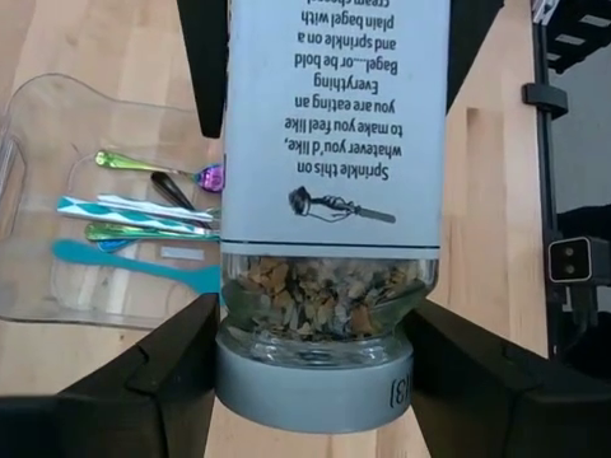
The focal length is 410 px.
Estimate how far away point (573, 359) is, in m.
0.434
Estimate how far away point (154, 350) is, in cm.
7.2
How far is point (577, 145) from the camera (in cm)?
155.6
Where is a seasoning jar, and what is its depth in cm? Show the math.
Location: (335, 118)
Edge pixels: (223, 210), (439, 219)
Span in the image = sqrt((439 - 223)**2 + (219 - 210)**2) = 216 px
Physical span ~ 4.0 cm
Distance = focal length * physical span / span in the image = 410 * 4.0 / 216 = 7.6 cm
